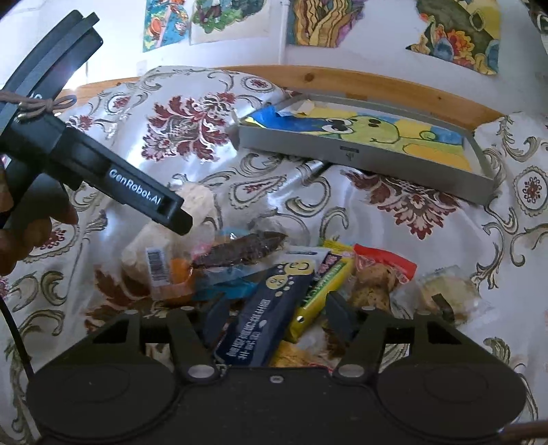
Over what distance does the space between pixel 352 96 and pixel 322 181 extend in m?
0.310

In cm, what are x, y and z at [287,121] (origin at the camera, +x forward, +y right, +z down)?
(42.3, 1.8, -20.4)

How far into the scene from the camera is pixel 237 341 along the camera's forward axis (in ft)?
0.464

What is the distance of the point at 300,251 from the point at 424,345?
0.525 feet

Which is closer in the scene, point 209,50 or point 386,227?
point 386,227

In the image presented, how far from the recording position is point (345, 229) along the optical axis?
245 mm

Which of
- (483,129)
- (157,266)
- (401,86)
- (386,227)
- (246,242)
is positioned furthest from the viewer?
(401,86)

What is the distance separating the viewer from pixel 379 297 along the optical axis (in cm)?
16.4

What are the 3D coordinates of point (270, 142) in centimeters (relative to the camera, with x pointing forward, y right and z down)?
(33.0, -0.9, -12.6)

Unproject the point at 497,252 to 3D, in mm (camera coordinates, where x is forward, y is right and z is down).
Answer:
(185, 219, 16)

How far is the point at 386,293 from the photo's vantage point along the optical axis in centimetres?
16.8

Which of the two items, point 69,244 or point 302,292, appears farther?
point 69,244

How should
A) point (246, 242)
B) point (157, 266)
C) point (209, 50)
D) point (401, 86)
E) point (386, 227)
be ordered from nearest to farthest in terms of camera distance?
point (157, 266)
point (246, 242)
point (386, 227)
point (401, 86)
point (209, 50)

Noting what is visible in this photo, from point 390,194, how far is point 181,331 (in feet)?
0.818

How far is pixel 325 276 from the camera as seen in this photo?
0.193 meters

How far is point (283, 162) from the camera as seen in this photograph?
13.44 inches

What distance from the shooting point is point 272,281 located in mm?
186

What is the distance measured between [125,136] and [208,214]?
19.2 cm

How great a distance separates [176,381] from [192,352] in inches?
0.48

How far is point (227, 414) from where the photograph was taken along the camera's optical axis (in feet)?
0.138

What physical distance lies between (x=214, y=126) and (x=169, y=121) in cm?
7.7

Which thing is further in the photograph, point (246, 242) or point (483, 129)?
point (483, 129)

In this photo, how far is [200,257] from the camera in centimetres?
18.8
